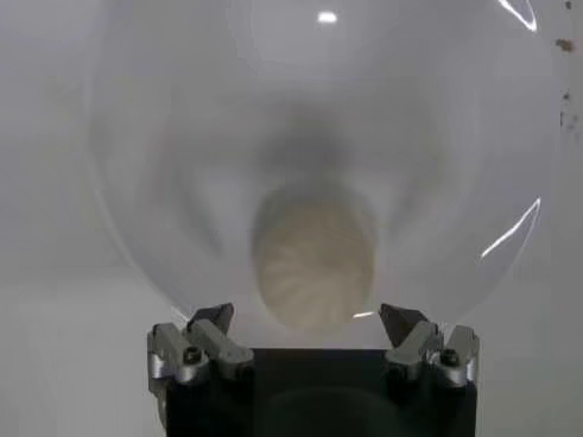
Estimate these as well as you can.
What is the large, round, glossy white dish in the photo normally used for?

It is normally used for holding or serving food.

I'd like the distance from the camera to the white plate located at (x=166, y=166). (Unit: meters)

The white plate located at (x=166, y=166) sits 0.261 m from the camera.

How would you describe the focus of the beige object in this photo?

The beige object appears soft and blurry rather than sharply focused.

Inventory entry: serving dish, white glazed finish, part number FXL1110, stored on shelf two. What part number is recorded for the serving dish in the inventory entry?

Part number FXL1110

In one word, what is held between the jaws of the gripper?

Nothing

